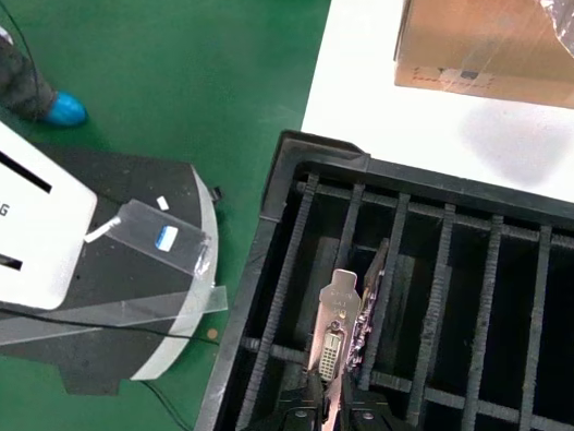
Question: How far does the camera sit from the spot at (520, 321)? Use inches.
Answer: 13

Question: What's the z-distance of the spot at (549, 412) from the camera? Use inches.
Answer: 13

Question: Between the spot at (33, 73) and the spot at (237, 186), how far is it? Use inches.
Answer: 27

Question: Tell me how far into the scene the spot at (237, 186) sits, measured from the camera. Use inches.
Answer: 50

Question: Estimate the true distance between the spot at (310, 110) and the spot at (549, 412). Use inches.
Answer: 16

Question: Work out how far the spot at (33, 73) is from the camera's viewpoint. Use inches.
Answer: 51

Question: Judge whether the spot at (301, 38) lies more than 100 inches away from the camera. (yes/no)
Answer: No.

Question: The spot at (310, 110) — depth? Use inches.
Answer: 21

